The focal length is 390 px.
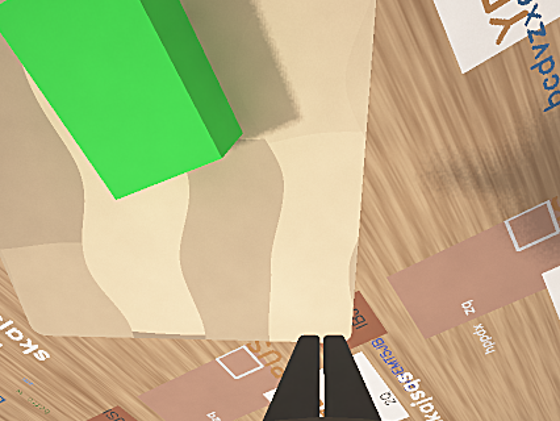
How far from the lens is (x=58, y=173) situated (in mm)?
230

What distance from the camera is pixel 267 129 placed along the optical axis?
0.206 metres

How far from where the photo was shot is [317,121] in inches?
7.92

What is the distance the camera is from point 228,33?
191 millimetres

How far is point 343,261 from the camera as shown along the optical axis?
0.232m

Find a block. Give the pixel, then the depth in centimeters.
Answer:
[121, 69], 15.9 centimeters

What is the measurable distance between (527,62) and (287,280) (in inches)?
6.74

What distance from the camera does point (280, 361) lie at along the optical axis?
0.270 m

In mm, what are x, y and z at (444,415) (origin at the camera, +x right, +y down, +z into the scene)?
(128, 158, 276)

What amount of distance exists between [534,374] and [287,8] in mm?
280

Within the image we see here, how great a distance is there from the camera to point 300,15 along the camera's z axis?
0.184 metres

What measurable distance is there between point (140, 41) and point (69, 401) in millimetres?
280

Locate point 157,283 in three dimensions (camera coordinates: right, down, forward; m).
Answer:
(-0.075, 0.047, 0.254)

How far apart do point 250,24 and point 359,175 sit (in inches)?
3.44

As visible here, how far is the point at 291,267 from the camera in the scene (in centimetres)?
23.8
